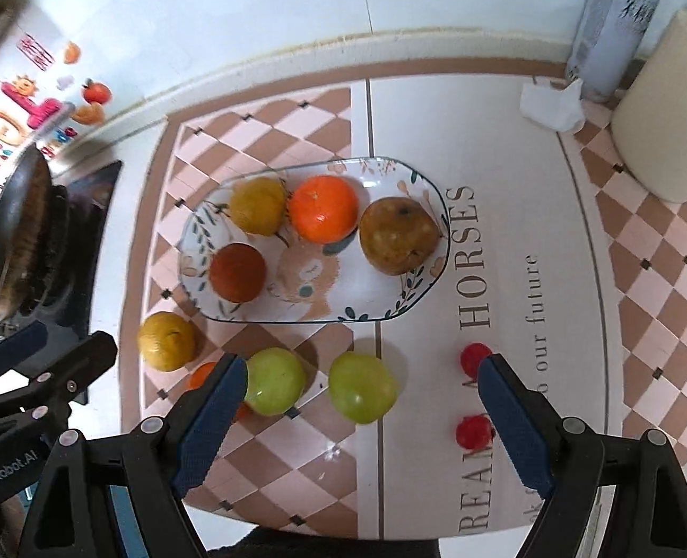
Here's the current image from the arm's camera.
depth reading for point (343, 66) - 38.0 cm
the crumpled tissue near (549, 107) z-depth - 29.5 cm
the oval patterned plate near (194, 247) depth value - 33.6 cm
farther from lens, point (341, 390) or point (251, 482) - point (251, 482)
the lemon near (167, 340) depth (from camera) - 28.5 cm
real distance the oval patterned plate near (194, 247) to the crumpled tissue near (549, 107) - 44.7 cm
more distant: point (330, 0) or point (292, 43) - point (292, 43)
